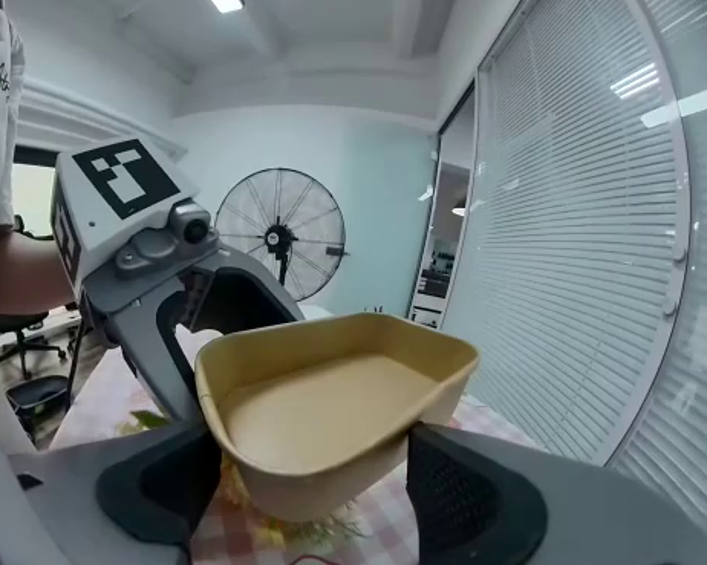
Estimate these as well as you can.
Depth to the fan at (279, 238), please. Measure in meters.

Roughly 1.277 metres.

Less than 0.2 metres between the lens and the container at (328, 423)? Return a boolean.

true

Estimate depth: the point at (230, 363). Measure in meters.

Around 0.105 metres.

Give me the direct distance from the fan at (279, 238) to the container at (328, 423). Measure in meters.

Around 1.288 metres.

